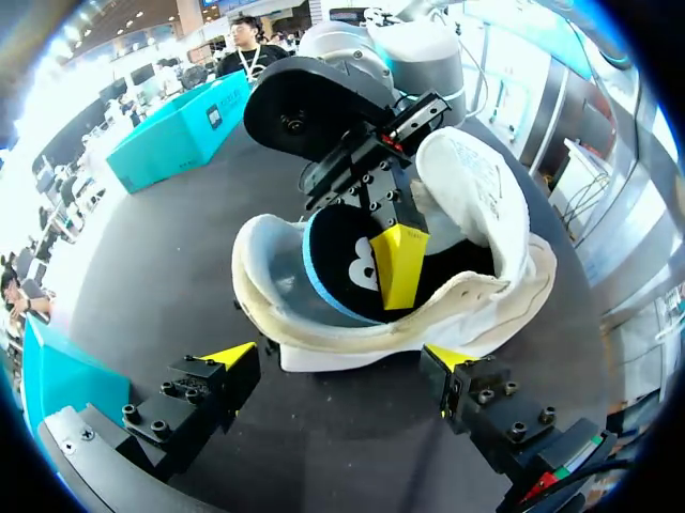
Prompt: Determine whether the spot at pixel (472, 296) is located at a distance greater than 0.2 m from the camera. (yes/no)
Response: No.

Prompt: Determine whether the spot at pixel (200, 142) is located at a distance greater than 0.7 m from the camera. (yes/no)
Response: No.

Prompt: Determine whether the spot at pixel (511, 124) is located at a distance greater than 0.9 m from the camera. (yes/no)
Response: Yes.

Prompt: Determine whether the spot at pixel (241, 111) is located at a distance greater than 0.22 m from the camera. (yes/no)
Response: Yes.

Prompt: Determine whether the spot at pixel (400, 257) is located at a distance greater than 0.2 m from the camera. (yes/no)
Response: No.

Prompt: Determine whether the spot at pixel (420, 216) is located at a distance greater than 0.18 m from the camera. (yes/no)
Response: No.

